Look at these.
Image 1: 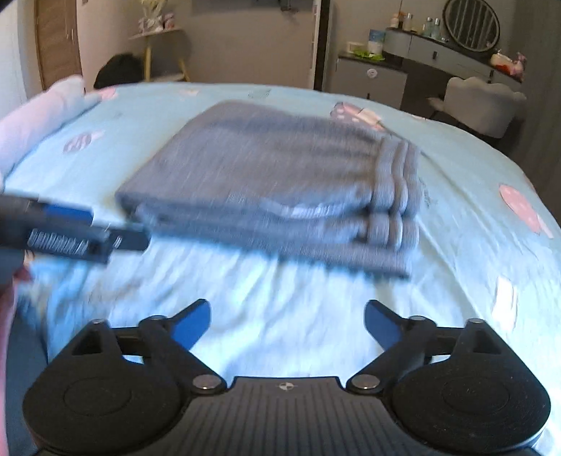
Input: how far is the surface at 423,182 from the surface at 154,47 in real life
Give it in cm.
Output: 223.4 cm.
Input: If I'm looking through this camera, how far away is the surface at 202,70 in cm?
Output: 175.6 cm.
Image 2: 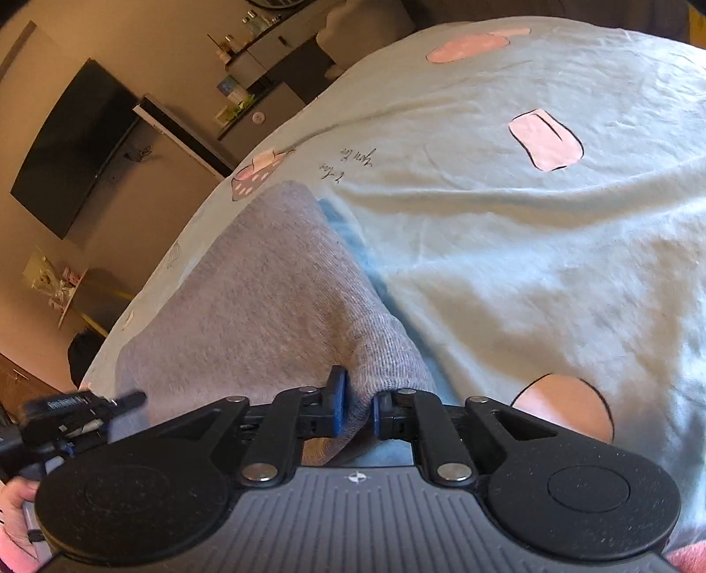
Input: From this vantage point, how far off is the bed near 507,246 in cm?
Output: 15.6 cm.
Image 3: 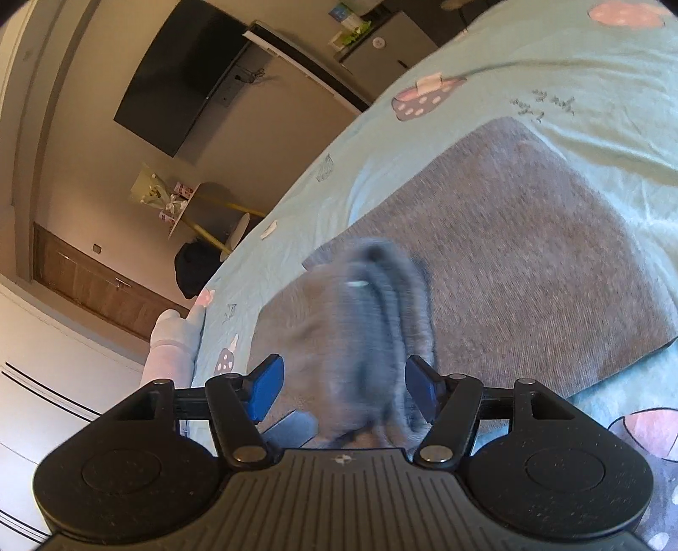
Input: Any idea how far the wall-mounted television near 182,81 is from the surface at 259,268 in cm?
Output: 153.4 cm.
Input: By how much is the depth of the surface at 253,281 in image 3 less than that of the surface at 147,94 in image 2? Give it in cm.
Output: 46.7 cm.
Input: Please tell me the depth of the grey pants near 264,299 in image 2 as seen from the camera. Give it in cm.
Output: 20.2 cm.
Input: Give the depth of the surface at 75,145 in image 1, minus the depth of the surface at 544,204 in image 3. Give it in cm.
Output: 26.3 cm.
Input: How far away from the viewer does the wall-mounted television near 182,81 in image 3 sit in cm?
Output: 134.6 cm.
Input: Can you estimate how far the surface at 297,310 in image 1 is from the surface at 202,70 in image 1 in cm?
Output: 208.5 cm.
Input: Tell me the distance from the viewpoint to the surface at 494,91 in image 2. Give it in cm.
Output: 23.3 cm.
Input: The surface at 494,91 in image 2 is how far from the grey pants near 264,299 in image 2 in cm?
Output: 26.2 cm.
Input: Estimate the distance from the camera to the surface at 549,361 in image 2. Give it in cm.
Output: 11.5 cm.
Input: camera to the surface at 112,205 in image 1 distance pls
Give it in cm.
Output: 30.6 cm.
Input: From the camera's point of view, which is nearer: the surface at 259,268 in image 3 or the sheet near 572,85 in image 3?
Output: The sheet near 572,85 in image 3.
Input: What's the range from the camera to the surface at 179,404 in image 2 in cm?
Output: 21.3 cm.
